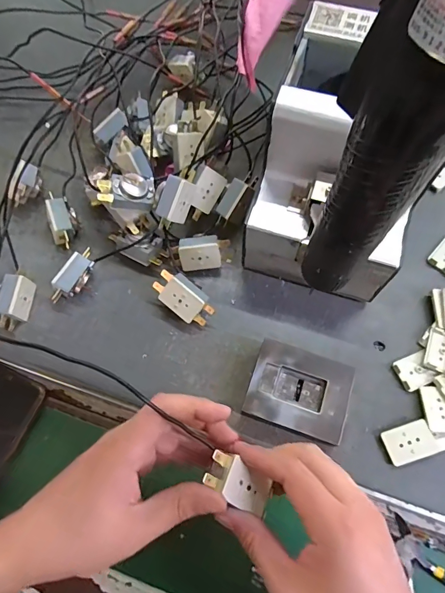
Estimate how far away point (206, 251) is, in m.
0.36
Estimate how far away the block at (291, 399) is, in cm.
32.5
